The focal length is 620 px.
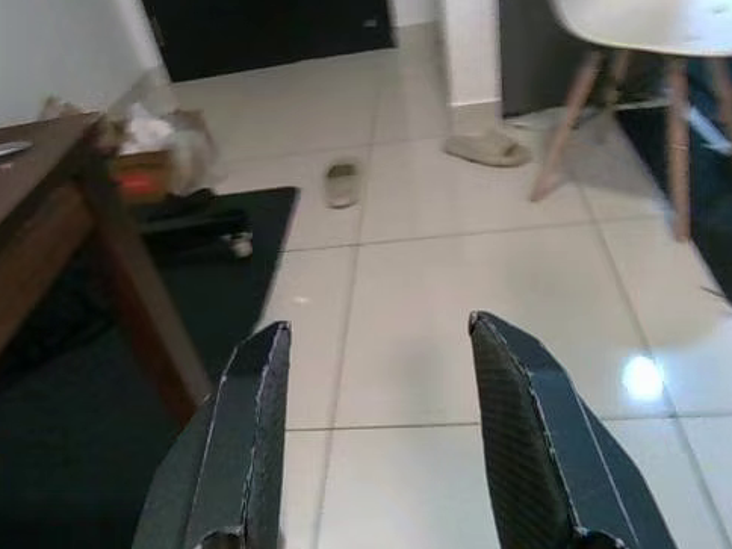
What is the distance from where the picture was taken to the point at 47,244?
43.5cm

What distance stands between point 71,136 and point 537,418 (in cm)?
48.4

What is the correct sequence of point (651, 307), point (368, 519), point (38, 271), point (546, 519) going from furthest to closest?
1. point (651, 307)
2. point (368, 519)
3. point (38, 271)
4. point (546, 519)

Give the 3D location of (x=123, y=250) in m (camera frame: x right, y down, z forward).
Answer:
(-0.213, -0.021, 0.531)

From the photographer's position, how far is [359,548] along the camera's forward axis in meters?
0.849

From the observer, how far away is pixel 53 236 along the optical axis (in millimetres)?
443

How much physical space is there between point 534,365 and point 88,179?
0.474 m

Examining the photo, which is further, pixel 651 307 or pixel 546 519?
pixel 651 307

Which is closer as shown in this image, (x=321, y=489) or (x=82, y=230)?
(x=82, y=230)

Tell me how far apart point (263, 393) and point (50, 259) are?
0.417 metres

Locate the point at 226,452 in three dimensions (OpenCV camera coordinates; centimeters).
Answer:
(-1.7, 2.1, 7.4)

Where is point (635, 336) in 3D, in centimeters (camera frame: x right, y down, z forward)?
(44.9, 10.3, 106.1)

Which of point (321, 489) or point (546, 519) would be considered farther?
point (321, 489)

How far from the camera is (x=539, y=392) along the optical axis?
84mm

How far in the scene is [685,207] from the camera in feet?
3.939

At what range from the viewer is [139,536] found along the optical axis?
2.74 inches

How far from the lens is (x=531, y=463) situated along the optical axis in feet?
0.261

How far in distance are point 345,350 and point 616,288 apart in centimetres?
50.8

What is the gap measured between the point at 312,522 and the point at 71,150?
63.9 centimetres

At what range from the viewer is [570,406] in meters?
0.083

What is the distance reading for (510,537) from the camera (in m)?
0.083

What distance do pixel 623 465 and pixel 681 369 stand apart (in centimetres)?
103.4

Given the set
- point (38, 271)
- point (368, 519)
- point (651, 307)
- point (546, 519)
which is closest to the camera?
point (546, 519)
